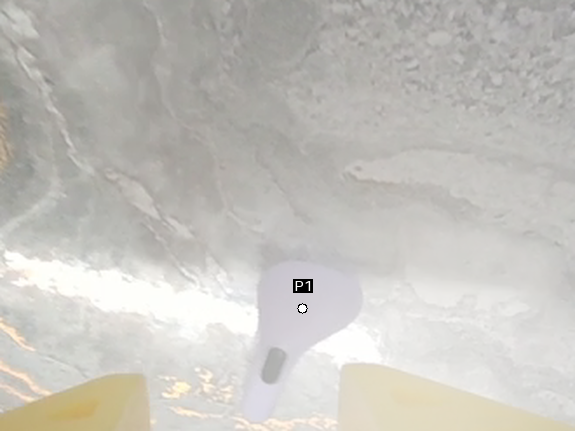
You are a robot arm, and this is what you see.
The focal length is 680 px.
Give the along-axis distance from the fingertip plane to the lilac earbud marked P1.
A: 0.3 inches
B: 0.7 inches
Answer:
B: 0.7 inches
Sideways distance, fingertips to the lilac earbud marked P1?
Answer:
0.4 inches right
